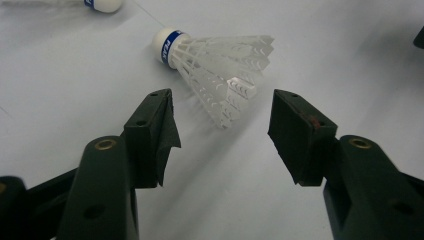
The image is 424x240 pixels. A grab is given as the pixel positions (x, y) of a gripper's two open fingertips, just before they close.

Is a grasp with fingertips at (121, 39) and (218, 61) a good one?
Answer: No

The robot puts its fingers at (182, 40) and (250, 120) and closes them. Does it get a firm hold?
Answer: No

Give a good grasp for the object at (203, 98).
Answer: [[207, 130], [221, 35]]

